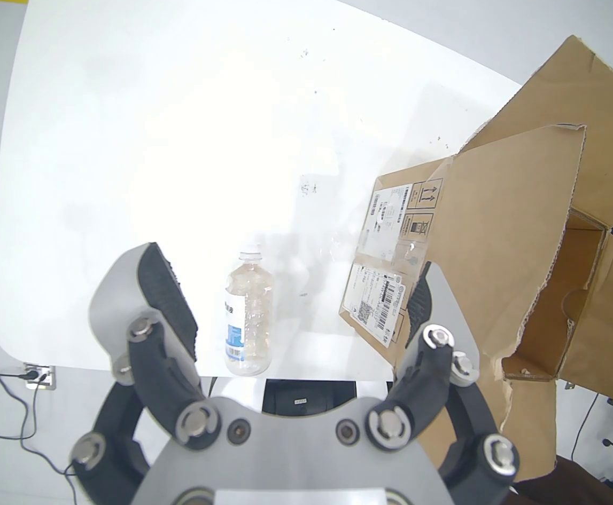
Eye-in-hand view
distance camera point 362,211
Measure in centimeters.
42.1 cm or so.
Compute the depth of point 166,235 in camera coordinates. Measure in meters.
The camera is 0.344 m from point 166,235.
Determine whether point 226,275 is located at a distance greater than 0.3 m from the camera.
yep
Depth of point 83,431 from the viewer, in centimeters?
I'd estimate 89.2 cm.
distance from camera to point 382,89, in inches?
Close to 15.8 in.
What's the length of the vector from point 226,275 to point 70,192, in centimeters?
About 23.0 cm, straight-line.
